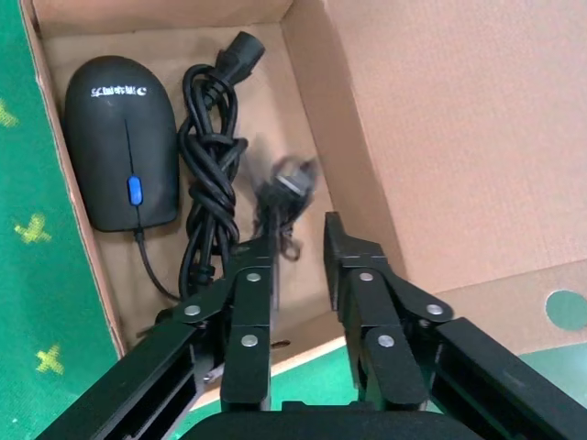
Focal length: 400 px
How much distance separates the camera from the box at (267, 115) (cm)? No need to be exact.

31 cm, roughly.

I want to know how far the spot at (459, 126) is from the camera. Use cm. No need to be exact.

Its depth is about 26 cm.

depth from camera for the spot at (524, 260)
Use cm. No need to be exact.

About 26 cm from the camera.

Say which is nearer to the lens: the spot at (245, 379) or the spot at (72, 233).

Looks like the spot at (245, 379).

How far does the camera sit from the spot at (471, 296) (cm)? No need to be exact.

Approximately 26 cm.

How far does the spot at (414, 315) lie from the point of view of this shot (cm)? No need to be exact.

Looks like 10 cm.

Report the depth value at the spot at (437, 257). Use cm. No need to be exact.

Roughly 27 cm.

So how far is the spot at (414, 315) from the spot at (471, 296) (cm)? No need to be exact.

roughly 19 cm

